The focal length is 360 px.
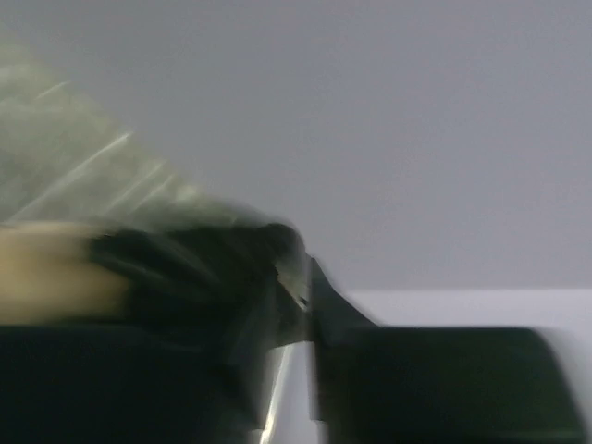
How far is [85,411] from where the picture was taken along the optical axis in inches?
1.16

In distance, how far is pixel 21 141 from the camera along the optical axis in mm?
309

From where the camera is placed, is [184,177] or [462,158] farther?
[184,177]

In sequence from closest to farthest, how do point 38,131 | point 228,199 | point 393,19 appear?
1. point 393,19
2. point 38,131
3. point 228,199

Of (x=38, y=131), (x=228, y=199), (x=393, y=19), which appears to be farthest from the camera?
(x=228, y=199)

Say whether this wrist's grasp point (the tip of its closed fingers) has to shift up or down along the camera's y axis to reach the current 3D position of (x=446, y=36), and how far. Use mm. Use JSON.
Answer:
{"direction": "up", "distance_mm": 136}

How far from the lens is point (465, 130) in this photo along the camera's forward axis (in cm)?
28.6

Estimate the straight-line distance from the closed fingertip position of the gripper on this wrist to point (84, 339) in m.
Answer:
0.117

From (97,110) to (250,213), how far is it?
0.666 feet

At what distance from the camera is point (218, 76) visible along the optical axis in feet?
0.992

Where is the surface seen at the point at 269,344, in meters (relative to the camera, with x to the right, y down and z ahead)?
(-0.011, 0.039, 0.113)

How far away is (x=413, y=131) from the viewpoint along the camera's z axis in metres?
0.300

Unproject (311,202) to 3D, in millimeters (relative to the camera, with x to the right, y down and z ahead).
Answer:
(9, -21, 418)

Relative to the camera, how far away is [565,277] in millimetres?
404

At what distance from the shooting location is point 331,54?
0.855 feet

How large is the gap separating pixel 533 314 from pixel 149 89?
47.4cm

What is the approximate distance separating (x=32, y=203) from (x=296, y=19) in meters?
0.266

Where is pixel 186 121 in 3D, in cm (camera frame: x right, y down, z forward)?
(-11.5, -9.7, 35.7)

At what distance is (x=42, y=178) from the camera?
1.040ft

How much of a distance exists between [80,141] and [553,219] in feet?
1.506

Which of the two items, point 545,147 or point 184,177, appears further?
point 184,177

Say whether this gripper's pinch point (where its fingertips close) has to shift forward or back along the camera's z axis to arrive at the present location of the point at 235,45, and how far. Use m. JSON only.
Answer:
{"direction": "forward", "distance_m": 0.125}

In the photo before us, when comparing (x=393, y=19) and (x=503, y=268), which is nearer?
(x=393, y=19)

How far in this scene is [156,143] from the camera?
39.9cm

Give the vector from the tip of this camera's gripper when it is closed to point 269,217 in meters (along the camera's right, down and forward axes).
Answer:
(-0.038, -0.021, 0.318)

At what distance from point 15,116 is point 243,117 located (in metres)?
0.194

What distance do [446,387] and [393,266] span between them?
18.64 inches
